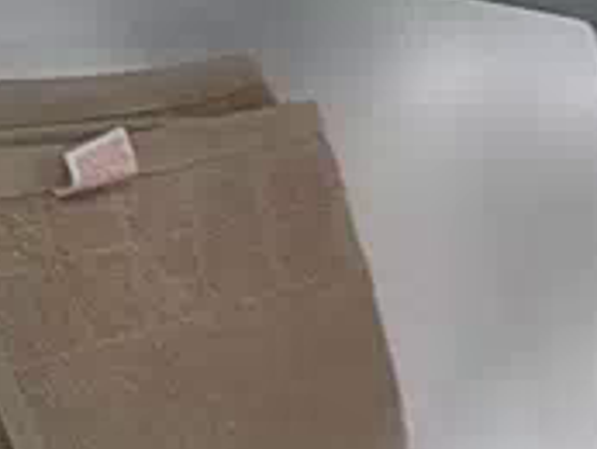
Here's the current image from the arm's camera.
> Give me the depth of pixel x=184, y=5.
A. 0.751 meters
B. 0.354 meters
B.
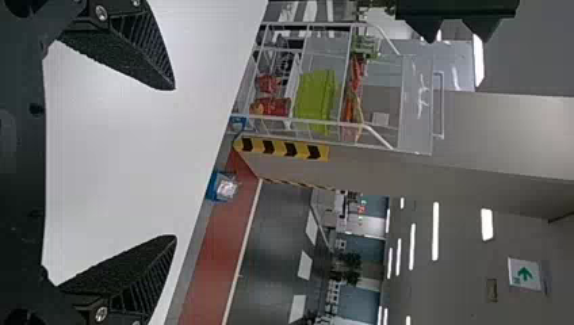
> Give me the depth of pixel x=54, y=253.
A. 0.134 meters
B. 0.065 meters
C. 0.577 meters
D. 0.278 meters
D.
